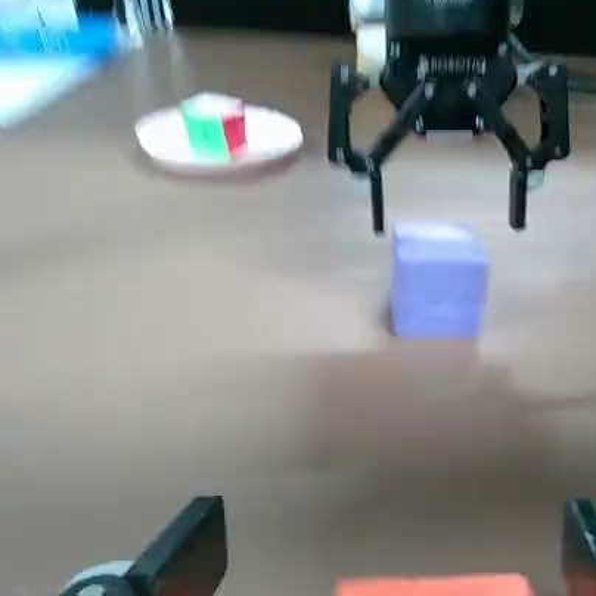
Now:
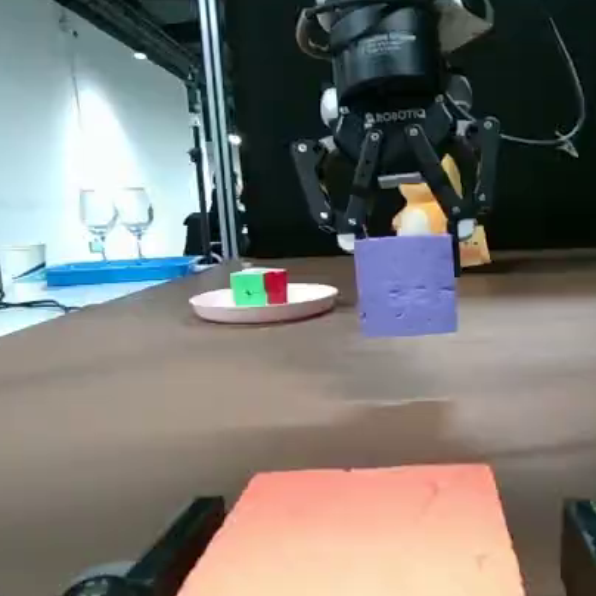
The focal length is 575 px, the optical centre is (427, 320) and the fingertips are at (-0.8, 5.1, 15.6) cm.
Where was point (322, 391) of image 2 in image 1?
[314, 306]
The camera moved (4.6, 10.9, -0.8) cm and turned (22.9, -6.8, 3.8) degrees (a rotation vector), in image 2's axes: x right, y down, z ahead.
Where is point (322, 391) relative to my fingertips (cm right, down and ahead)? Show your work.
Same point in image 1: (314, 306)
Lens distortion: small
Corrected for the turn = (314, 306) rotated by (-22.9, 6.8, -3.8) degrees = (386, 551)
Disparity in y = 551 - 391 = 160 px
Pixels from centre = 551 - 320 = 231 px
Depth = (focal length × move down - pixels from centre × move ahead) / disparity = (575 × 10.9 - 231 × (-0.8)) / 160 = (6267.5 - (-184.8)) / 160 = 6452.3 / 160 = 40.3 cm
Right of the camera = (x - centre x) × depth / focal length = (322 - 427) × 40.3 / 575 = -7.4 cm
Down from the camera = (y - centre y) × depth / focal length = (391 - 320) × 40.3 / 575 = 5.0 cm
From the fingertips = (right, down, depth) - fingertips = (-7.4, 5.0, 40.3) - (-0.8, 5.1, 15.6) = (-6.6, -0.1, 24.7) cm
Between the fingers? no
